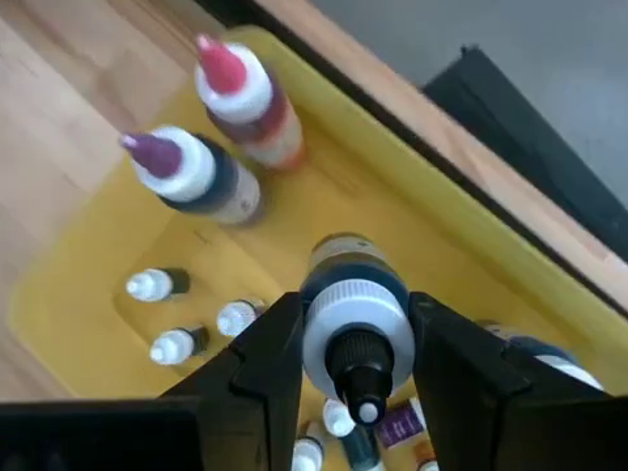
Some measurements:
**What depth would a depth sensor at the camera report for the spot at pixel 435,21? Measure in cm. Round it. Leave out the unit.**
103

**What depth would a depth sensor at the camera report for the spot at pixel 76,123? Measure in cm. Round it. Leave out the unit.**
28

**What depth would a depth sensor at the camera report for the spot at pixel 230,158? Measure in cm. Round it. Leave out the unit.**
20

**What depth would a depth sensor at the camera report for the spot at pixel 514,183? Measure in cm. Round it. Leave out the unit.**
24

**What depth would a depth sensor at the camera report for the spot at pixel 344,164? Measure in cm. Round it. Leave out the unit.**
25

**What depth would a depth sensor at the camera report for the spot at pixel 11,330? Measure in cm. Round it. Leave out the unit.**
28

